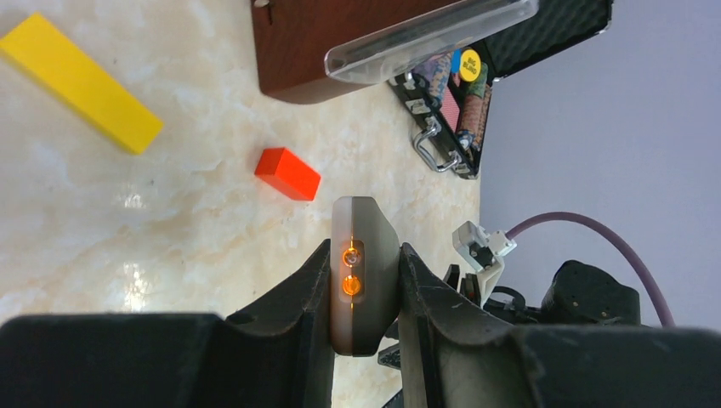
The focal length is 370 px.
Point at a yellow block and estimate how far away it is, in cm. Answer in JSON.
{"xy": [36, 46], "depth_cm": 17.4}
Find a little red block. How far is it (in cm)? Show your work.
Pixel: (284, 172)
Edges: (262, 156), (316, 192)
Apparent size = sqrt((316 - 262)**2 + (192 - 156)**2) = 65 px
Physical size ~ 5.5 cm
Depth = focal length * physical size / apparent size = 370 * 5.5 / 65 = 31.3 cm
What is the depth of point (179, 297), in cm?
25.1
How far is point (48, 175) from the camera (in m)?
0.190
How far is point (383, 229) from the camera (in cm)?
11.4
